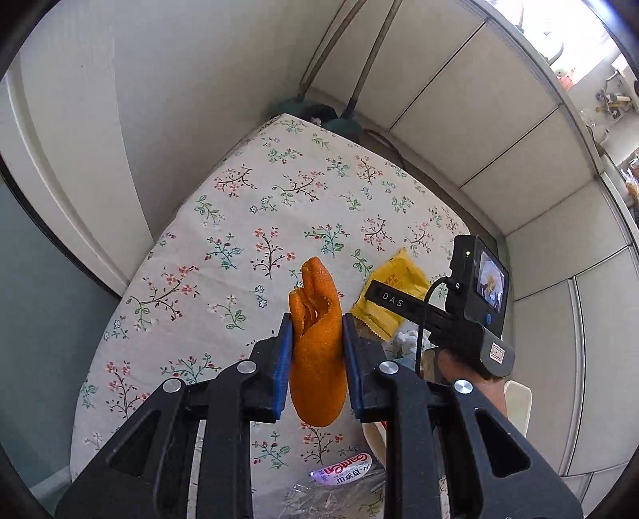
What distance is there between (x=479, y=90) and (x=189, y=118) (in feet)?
2.862

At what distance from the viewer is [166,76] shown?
21.1 cm

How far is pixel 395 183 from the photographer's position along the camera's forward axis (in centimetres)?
39.1

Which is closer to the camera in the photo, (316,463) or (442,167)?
(316,463)

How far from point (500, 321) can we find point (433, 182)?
953 mm

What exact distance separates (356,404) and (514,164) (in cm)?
109.8

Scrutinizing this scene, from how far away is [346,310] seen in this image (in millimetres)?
280

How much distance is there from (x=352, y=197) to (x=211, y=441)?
0.337 metres

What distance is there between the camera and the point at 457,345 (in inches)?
5.89

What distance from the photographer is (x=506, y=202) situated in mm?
864

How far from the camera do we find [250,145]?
0.323 metres

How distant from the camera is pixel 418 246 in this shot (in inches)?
14.25

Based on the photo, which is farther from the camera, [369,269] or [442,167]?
[442,167]

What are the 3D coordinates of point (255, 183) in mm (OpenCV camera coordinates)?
(-82, -99, 294)

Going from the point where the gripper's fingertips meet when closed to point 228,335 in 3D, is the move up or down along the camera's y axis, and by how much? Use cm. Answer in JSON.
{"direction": "down", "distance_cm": 3.7}

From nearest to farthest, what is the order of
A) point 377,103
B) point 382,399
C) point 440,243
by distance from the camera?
point 382,399
point 440,243
point 377,103

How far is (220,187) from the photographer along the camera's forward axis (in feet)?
0.899

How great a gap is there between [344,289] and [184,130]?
38.0 centimetres

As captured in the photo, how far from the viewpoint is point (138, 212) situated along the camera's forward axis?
18.8 centimetres

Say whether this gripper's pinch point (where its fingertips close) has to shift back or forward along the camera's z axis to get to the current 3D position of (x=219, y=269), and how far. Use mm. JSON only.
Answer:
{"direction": "forward", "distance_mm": 105}

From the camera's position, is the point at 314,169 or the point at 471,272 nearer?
the point at 471,272

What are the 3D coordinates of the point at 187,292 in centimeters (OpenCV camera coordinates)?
(-12.9, 3.1, 21.4)

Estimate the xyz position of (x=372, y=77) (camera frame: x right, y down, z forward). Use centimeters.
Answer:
(18.6, -64.9, 67.8)

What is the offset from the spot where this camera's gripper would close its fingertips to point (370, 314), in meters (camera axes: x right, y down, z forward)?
(0.059, 0.027, 0.147)

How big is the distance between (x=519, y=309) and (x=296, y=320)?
1.085 meters

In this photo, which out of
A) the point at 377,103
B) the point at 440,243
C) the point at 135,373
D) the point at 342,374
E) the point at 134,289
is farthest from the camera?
the point at 377,103

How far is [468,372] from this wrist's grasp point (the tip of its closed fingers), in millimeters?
116
